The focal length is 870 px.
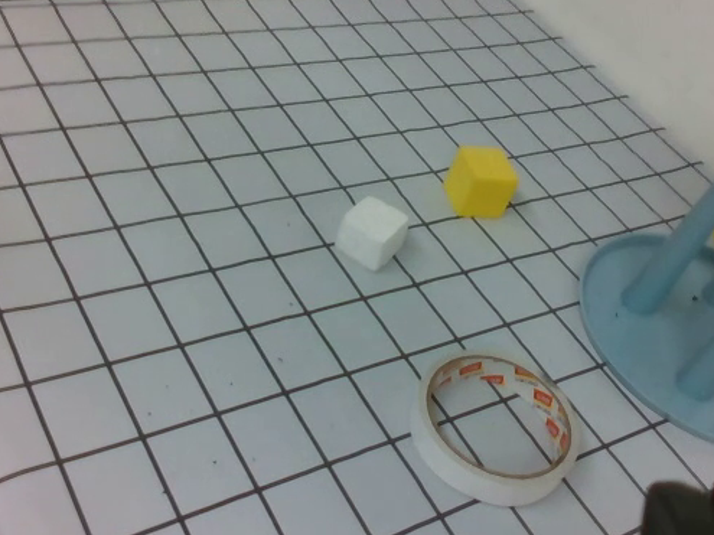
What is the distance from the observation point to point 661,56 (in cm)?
77.7

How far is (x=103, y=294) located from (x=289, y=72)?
0.271 meters

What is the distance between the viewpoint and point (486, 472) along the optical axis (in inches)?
16.75

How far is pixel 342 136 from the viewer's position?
63.0 cm

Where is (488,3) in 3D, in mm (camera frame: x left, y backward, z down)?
(-124, -840, -249)

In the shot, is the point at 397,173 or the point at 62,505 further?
the point at 397,173

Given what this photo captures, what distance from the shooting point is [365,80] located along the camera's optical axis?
0.692 metres

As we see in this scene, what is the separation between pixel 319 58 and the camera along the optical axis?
0.696m

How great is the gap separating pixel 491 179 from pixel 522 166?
0.290ft

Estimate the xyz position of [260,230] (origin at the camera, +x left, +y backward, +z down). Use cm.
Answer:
(6.0, -53.9, -2.3)

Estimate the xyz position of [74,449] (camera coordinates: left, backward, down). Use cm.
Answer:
(13.1, -40.2, 8.4)

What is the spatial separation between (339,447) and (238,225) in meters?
0.166

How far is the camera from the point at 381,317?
512mm

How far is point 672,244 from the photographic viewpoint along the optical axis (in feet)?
1.725

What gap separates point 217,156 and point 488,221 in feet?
0.621

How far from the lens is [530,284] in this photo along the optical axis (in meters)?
0.567

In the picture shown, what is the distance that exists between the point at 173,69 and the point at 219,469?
0.332 metres

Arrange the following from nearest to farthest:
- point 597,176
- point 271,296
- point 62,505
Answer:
point 62,505 < point 271,296 < point 597,176

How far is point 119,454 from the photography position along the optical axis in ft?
1.332

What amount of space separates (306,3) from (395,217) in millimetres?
293

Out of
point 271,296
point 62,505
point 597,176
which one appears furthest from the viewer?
point 597,176

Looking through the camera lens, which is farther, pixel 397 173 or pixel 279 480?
pixel 397 173

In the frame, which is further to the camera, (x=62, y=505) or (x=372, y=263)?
(x=372, y=263)
